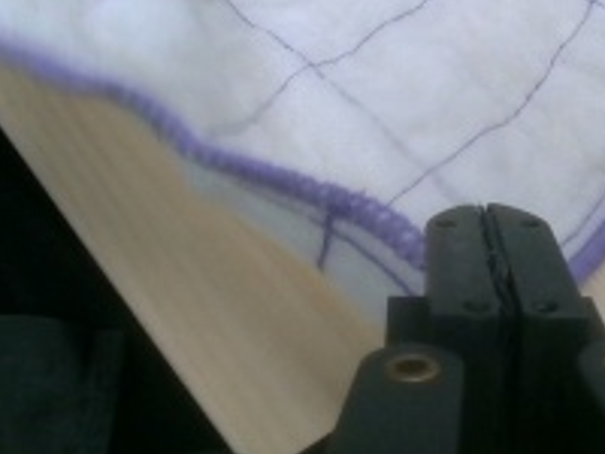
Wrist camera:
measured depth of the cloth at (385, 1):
20.1 centimetres
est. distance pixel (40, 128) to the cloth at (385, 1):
10.6 centimetres
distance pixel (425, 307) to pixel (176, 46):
12.3 centimetres
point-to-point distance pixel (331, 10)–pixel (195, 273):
9.0 centimetres
